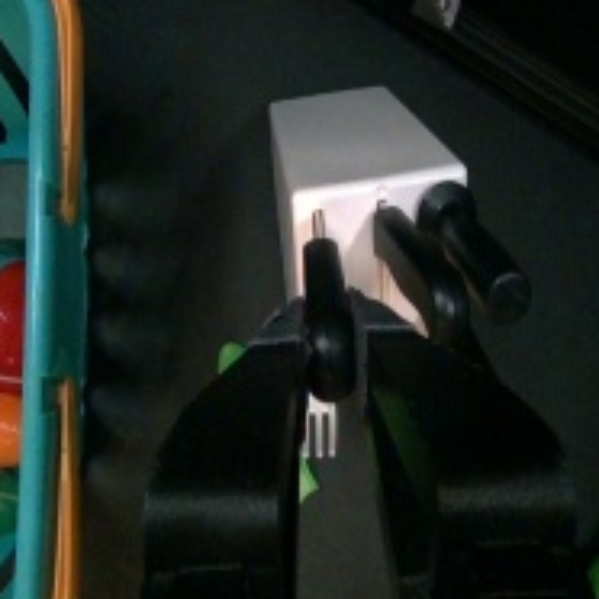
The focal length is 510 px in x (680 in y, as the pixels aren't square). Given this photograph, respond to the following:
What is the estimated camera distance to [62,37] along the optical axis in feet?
0.61

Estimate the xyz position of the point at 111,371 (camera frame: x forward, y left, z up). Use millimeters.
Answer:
(293, 108, -31)

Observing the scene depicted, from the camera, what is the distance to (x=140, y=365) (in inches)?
11.56

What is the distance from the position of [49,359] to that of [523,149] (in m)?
0.27

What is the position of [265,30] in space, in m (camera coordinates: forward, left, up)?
(0.306, 0.021, 0.125)

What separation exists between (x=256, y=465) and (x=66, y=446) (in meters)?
0.14

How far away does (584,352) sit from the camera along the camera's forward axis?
0.975 feet

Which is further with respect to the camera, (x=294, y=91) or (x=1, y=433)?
(x=294, y=91)

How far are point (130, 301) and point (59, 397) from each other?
0.12 m

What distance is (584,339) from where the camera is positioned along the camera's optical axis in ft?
0.98

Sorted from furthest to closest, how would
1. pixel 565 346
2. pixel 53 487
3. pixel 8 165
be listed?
1. pixel 565 346
2. pixel 8 165
3. pixel 53 487

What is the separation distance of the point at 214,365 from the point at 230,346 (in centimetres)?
1.3

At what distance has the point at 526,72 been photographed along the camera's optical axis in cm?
29.1

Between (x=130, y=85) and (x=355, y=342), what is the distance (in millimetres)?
237

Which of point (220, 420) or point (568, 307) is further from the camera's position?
point (568, 307)

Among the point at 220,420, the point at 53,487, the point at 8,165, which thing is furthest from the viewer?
the point at 8,165

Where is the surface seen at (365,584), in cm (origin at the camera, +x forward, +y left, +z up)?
(28.8, -3.7, -11.9)

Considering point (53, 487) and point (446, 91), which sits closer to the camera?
point (53, 487)

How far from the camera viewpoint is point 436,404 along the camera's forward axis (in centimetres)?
8.7

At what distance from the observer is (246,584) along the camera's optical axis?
2.84 inches

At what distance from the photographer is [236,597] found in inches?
2.81

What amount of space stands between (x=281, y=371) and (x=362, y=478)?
0.677 ft

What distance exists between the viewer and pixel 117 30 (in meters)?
0.31
